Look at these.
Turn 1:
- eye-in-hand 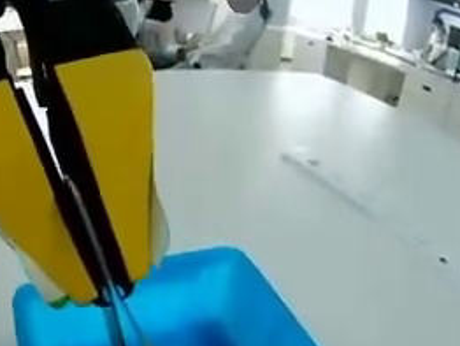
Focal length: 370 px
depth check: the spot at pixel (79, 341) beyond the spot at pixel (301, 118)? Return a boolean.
False

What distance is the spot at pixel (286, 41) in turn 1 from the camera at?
396.7 centimetres

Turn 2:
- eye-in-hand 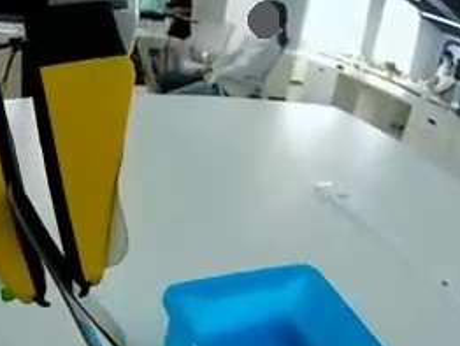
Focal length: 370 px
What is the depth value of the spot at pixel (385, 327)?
30.3 centimetres

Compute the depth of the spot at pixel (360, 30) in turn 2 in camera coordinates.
495.6 centimetres

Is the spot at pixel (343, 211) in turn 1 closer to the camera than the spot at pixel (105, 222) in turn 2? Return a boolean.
False

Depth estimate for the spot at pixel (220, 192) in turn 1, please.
35.9 centimetres

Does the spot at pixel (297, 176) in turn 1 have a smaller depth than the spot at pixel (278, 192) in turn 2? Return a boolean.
True

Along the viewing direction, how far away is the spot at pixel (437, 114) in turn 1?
220.8 centimetres

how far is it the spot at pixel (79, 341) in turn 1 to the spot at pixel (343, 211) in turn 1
28.6 centimetres

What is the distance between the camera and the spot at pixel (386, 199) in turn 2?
58.8 centimetres

